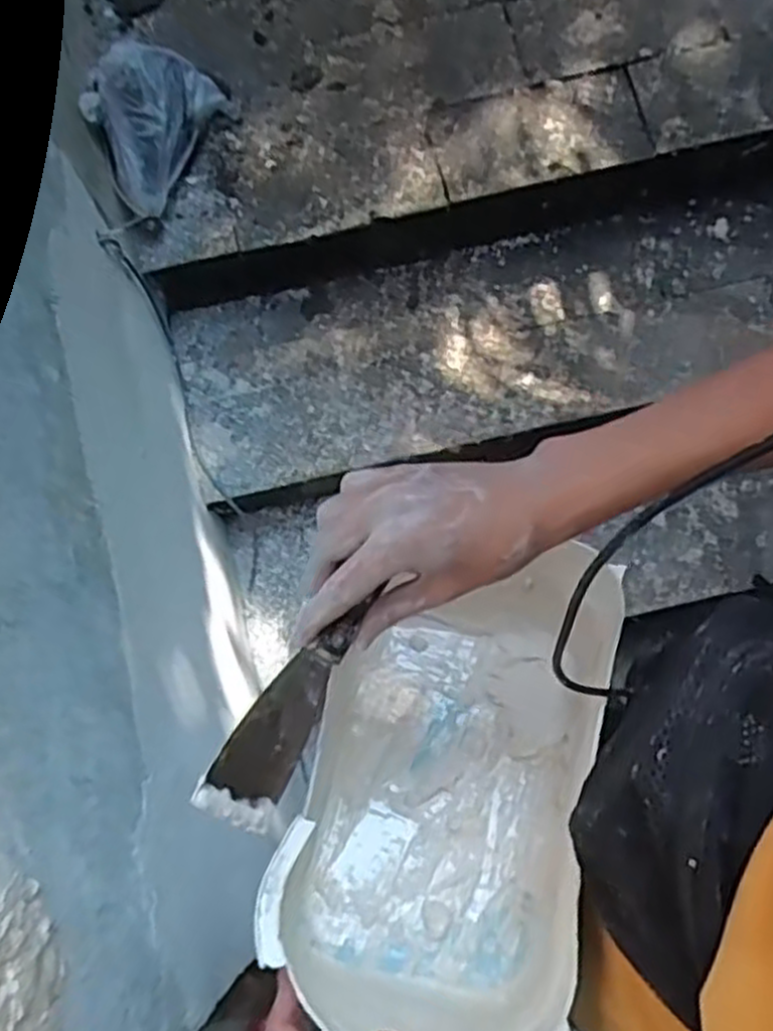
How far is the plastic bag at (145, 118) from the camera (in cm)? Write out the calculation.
Opposite edges: (207, 75), (127, 207)
Real size ≈ 21.1 cm
Apparent size = √((207 - 127)² + (207 - 75)²) = 154 px
Focal length ≈ 800 px
Distance = focal length · real size / apparent size = 800 · 21.1 / 154 = 109.6 cm
